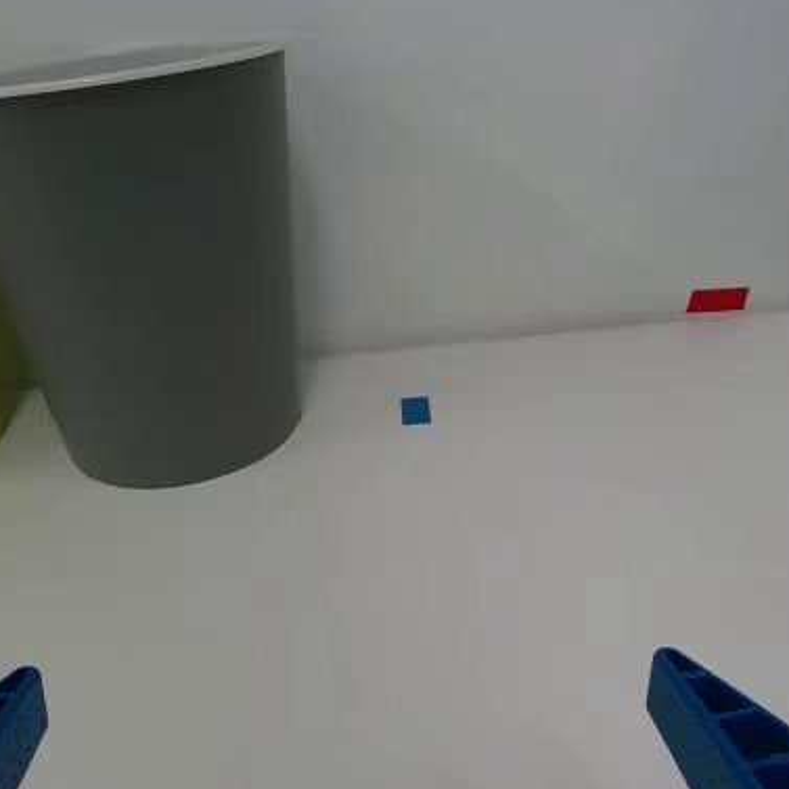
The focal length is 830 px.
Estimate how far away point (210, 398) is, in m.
0.486
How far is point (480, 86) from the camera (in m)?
0.540
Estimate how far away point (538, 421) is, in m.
0.514
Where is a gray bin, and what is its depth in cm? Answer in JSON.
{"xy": [132, 260], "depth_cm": 43.1}
